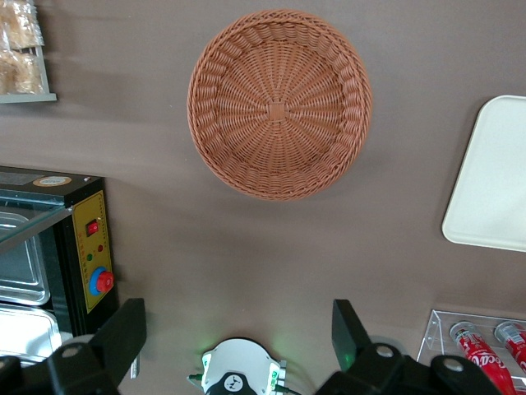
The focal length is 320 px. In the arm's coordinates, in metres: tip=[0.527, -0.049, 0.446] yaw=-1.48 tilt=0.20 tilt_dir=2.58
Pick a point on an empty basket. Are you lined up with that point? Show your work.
Empty basket: pixel (279, 105)
Where the gripper would land: (286, 153)
Gap right in the picture ~ -0.011 m
Gap up in the picture ~ 0.083 m
Picture right, in the arm's axes = (cos(yaw), sin(yaw)) = (cos(-1.48), sin(-1.48)) = (0.091, -0.996)
Picture up, in the arm's axes = (-sin(yaw), cos(yaw)) = (0.996, 0.091)
Move = gap right * picture right + gap up * picture up = -0.011 * (0.091, -0.996) + 0.083 * (0.996, 0.091) = (0.082, 0.019) m
Target = tip + move = (0.527, -0.049) + (0.082, 0.019) = (0.609, -0.030) m
Distance to move = sqrt(0.082**2 + 0.019**2) = 0.084 m
Lined up (within 0.02 m)? 0.084 >= 0.02, so no
